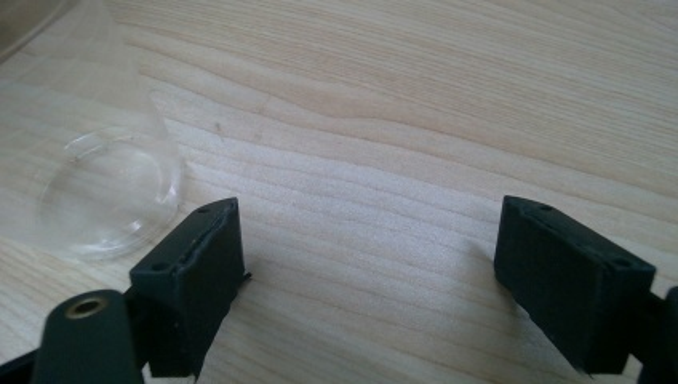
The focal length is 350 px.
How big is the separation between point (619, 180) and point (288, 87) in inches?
4.89

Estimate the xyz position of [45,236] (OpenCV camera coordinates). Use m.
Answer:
(-0.092, 0.014, 0.108)

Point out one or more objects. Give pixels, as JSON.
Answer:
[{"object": "glass cup", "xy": [111, 192]}]

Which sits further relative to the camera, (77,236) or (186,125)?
(186,125)

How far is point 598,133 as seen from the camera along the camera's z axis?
12.8 cm

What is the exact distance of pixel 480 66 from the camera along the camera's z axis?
0.146 meters

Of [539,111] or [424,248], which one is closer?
[424,248]

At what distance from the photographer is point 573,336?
0.064 metres

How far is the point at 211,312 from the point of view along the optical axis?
0.071m

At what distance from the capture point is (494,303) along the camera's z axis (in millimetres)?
98

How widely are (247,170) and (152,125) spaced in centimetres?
4.3

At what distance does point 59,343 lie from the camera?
0.161 feet

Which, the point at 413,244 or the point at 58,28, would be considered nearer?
the point at 413,244

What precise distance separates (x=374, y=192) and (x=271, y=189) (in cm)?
3.5

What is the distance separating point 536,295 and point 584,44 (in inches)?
5.36

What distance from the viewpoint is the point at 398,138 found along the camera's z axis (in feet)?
0.416

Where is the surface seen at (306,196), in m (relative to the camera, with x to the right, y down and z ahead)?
(-0.011, 0.001, 0.115)

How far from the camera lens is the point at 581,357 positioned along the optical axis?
0.204 feet
